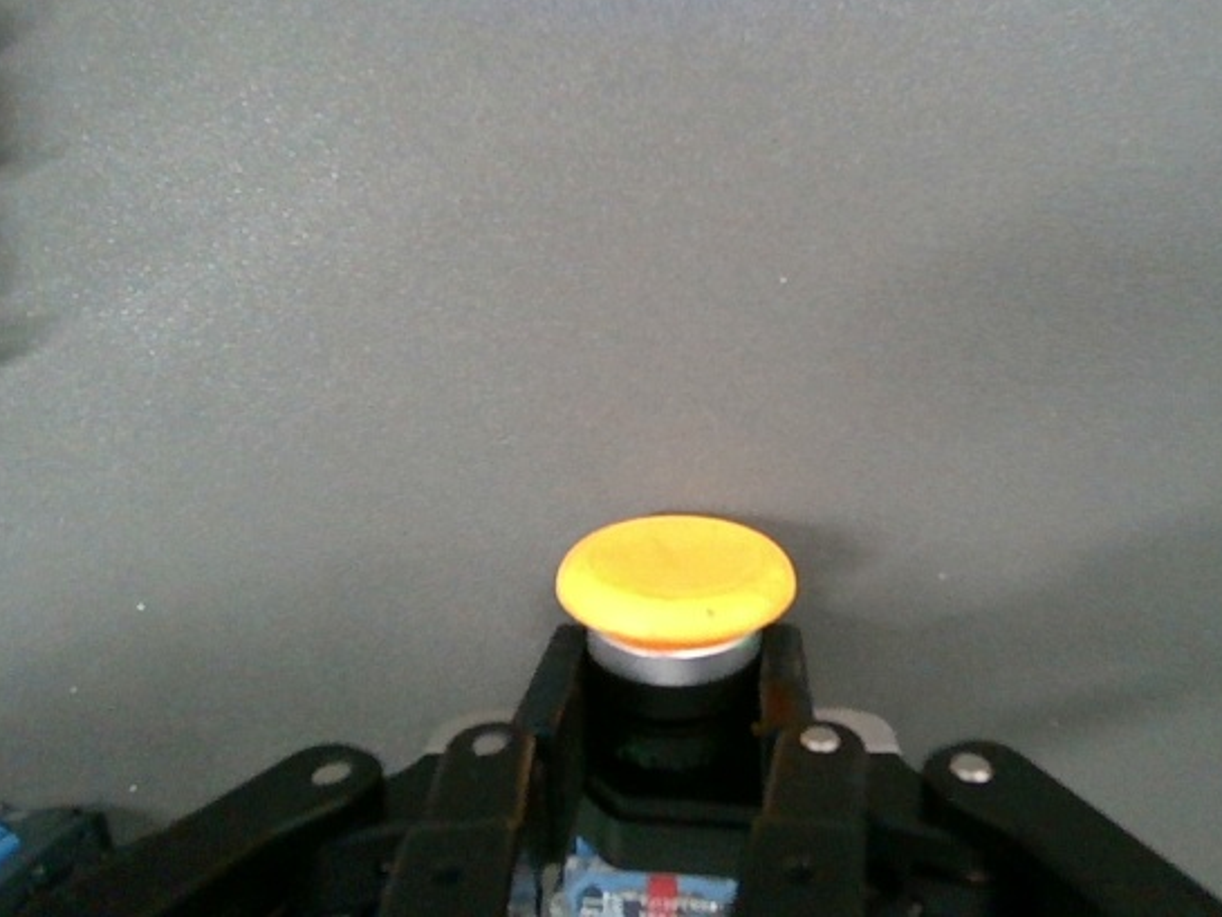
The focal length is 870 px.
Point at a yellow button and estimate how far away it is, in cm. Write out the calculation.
Position in the image: (671, 581)
Endpoints: (557, 582), (794, 582)
Apparent size = 794 - 557 = 237 px
Physical size ≈ 3.9 cm
Distance = focal length × physical size / apparent size = 870 × 3.9 / 237 = 14.3 cm
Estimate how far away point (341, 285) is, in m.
0.158
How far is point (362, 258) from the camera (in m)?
0.157
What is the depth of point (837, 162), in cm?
15.0
